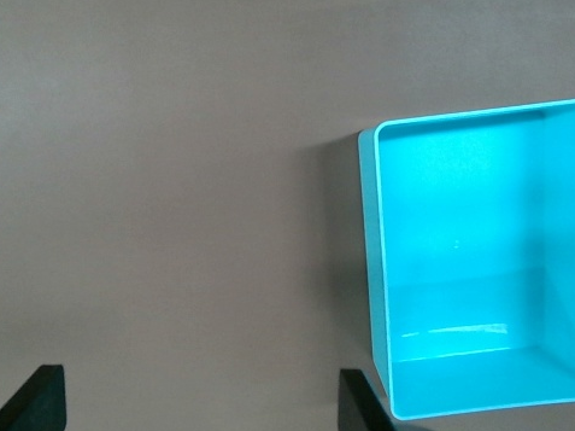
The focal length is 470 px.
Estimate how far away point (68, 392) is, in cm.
60.6
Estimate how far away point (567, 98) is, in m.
0.544
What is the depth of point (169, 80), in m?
0.537
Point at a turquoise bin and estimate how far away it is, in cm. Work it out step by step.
Pixel: (490, 205)
Edges: (487, 110), (508, 407)
Size in pixels = √((508 - 487)² + (407 - 110)²) = 298 px
Actual size ≈ 33.3 cm
Depth = focal length · actual size / size in pixels = 470 · 33.3 / 298 = 52.5 cm
